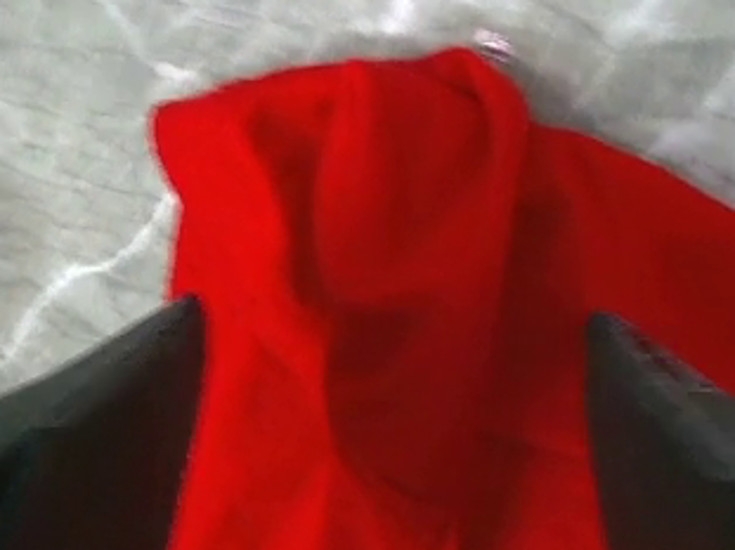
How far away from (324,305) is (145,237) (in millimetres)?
57

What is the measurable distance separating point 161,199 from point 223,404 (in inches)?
1.90

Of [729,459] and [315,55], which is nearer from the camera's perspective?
[729,459]

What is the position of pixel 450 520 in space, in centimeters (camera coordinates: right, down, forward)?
(1.7, 5.1, 19.4)

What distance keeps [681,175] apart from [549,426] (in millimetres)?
57

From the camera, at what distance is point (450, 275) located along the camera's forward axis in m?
0.168

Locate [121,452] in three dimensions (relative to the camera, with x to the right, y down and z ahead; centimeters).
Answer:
(-2.9, 2.1, 11.4)

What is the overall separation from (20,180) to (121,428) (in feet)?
0.411

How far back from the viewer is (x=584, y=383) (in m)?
0.176

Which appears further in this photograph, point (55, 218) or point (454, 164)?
point (55, 218)

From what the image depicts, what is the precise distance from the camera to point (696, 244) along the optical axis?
0.509ft

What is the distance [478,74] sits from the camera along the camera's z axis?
0.158m

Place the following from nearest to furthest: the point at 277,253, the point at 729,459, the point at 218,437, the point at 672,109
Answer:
the point at 729,459
the point at 672,109
the point at 277,253
the point at 218,437

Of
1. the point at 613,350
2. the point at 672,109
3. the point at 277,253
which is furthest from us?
the point at 277,253

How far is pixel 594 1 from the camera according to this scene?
0.151 metres

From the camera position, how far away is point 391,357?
17.7cm

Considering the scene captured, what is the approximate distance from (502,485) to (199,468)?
2.89 inches

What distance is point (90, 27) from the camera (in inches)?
7.71

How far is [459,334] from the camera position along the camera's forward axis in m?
0.173

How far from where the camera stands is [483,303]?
16.9cm

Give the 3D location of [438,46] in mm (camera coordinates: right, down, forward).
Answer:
(13, -42, 166)

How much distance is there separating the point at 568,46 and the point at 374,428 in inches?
3.22

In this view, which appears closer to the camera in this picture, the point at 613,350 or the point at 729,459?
the point at 729,459
